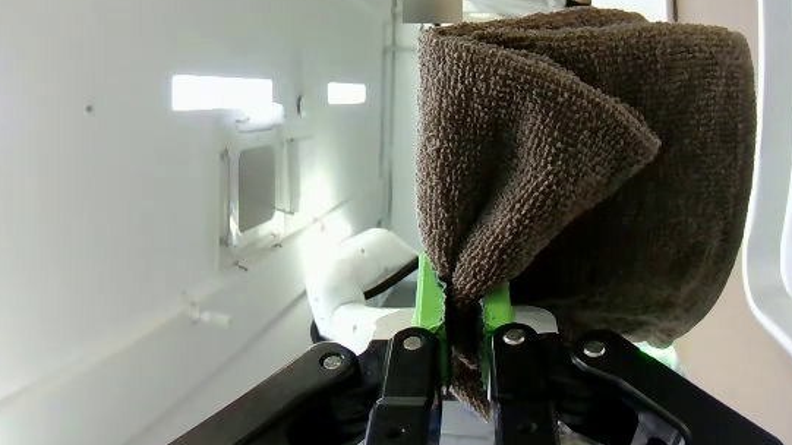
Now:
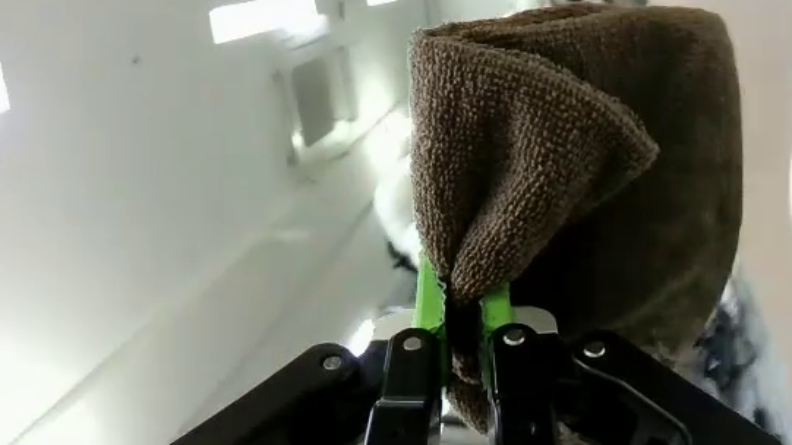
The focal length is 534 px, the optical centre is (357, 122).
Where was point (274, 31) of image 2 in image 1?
[229, 110]
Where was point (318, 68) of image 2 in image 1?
[266, 155]
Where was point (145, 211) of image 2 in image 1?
[69, 260]
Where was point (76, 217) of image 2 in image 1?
[0, 248]
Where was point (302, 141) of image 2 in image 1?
[237, 225]
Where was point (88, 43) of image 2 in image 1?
[46, 78]
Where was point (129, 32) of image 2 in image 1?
[88, 78]
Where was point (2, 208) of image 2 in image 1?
out of view
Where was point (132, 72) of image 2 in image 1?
[83, 118]
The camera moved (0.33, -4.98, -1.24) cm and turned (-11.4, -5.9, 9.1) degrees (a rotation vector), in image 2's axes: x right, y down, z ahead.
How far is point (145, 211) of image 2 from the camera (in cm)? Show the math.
Same point in image 1: (69, 260)
Lens distortion: too large to triangulate
Estimated depth ~ 208.6 cm
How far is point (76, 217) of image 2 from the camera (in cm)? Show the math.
Same point in image 1: (0, 248)
Lens distortion: too large to triangulate
Estimated depth ~ 176.9 cm
